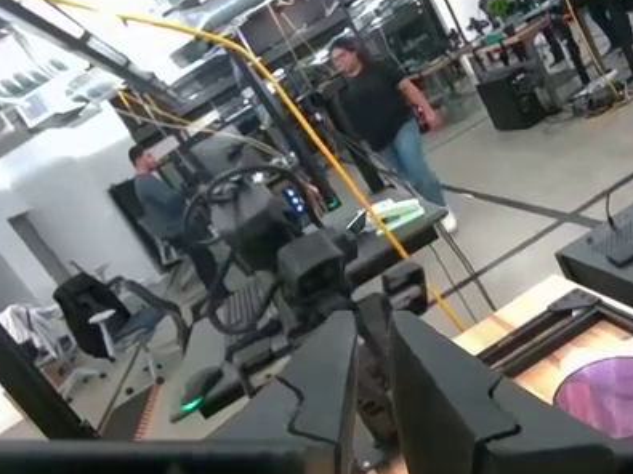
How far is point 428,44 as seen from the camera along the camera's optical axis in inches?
219.53

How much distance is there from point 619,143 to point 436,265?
63.86 inches

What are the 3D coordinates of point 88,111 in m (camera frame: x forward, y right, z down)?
(5.107, -2.217, -1.226)

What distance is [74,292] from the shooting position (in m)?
4.20

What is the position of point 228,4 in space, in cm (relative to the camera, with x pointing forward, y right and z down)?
(524.6, -88.4, -234.3)

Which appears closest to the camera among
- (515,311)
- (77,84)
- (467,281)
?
(515,311)

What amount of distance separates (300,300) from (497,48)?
17.119 feet

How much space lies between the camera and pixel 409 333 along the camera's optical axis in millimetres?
95

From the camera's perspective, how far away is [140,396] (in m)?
4.22

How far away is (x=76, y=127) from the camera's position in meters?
5.17

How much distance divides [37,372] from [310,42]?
5364 millimetres

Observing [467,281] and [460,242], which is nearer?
[467,281]

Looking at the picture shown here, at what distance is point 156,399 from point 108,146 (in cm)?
266.3

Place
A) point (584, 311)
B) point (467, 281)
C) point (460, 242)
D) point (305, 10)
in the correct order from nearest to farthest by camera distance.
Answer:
point (584, 311)
point (467, 281)
point (460, 242)
point (305, 10)

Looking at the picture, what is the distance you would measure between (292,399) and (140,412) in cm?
426.7

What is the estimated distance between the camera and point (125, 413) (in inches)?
157.95

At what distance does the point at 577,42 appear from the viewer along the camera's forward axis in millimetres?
4592

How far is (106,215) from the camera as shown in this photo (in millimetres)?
5322

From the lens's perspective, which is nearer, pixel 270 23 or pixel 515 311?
pixel 515 311

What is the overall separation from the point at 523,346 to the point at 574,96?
14.360ft

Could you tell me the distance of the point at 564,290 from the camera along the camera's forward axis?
0.89 m

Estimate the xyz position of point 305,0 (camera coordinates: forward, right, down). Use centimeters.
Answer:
(549.3, -11.6, -249.3)

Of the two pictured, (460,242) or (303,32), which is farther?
(303,32)
